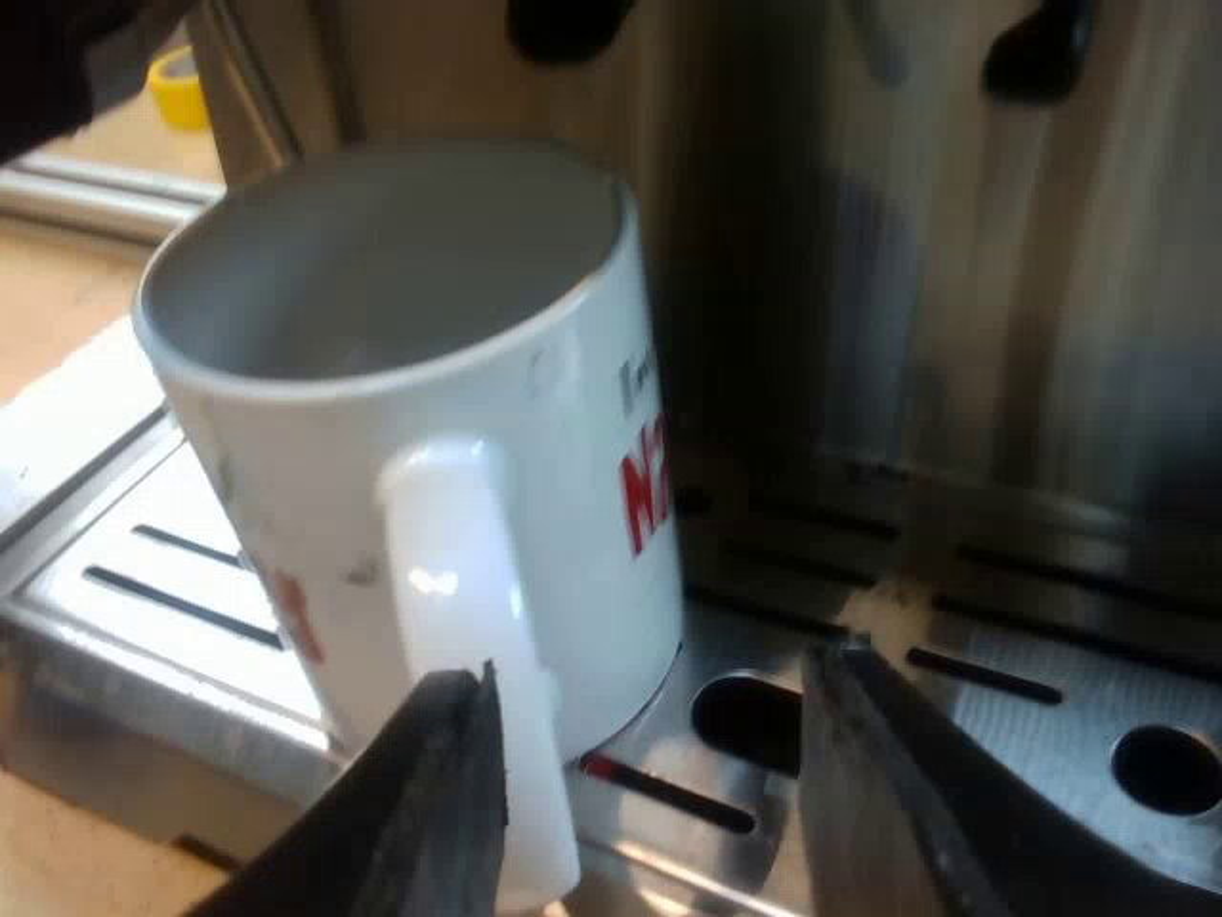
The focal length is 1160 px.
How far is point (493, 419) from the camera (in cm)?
17.1
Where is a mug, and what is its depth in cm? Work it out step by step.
Position in the image: (396, 335)
Edges: (330, 159), (617, 729)
Apparent size = sqrt((617 - 330)^2 + (729 - 159)^2) = 638 px
Actual size ≈ 12.0 cm
Depth = focal length * actual size / apparent size = 1160 * 12.0 / 638 = 21.8 cm
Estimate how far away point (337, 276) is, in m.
0.215
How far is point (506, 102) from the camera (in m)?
0.271
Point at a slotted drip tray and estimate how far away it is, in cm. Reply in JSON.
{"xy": [167, 707], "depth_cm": 25.7}
